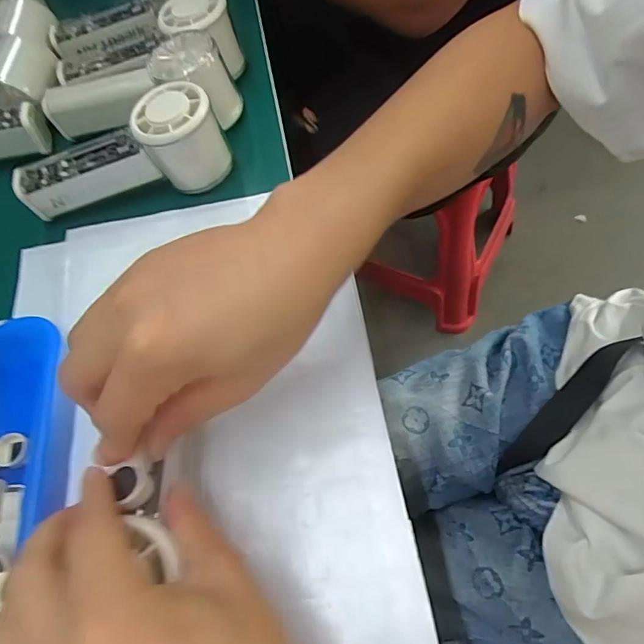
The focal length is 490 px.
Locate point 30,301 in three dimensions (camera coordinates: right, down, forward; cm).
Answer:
(-21.0, -1.5, 34.6)

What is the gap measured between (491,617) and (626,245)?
1.095 meters

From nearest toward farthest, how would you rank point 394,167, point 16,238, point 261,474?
point 394,167, point 261,474, point 16,238

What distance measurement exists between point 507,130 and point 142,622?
28.0 cm

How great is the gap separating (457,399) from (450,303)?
662 mm

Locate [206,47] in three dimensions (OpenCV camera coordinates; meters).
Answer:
(-0.087, -0.206, 0.361)

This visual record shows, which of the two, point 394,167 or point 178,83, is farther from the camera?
point 178,83

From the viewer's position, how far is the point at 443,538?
1.270 feet

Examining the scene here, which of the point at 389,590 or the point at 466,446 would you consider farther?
the point at 466,446

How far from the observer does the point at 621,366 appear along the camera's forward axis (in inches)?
14.20

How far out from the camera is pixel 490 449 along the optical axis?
0.375 m

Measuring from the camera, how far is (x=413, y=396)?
398 mm

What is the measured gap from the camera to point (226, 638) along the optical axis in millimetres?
165

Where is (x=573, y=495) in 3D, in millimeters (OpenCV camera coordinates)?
(173, 120, 340)

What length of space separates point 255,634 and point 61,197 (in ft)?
1.064

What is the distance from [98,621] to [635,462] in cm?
31.8

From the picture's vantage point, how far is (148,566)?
197 mm

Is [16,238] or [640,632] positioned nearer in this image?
[640,632]

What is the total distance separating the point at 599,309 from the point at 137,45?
45.2cm

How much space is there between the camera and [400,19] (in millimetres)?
467

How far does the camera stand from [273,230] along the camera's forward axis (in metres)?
0.204

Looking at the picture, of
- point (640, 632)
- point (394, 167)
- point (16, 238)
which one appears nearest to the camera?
point (394, 167)

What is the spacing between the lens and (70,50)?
44.2 cm
